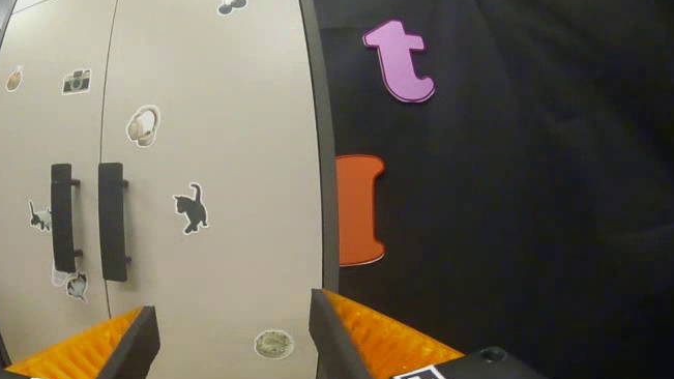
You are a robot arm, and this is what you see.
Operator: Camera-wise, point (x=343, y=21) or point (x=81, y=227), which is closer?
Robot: point (x=81, y=227)
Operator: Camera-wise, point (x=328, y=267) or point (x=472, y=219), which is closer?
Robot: point (x=328, y=267)
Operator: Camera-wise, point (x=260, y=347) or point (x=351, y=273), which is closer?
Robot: point (x=260, y=347)
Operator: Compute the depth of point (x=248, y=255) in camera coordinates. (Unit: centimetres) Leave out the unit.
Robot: 35.7
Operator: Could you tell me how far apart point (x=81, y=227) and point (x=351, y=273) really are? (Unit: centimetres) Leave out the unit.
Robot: 72.5
